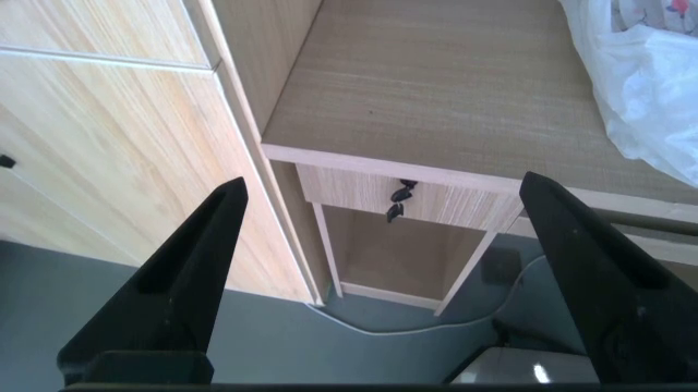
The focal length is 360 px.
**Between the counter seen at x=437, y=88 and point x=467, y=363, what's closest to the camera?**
The counter seen at x=437, y=88.

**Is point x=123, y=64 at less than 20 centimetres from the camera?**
No.

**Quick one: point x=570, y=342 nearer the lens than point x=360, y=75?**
No.

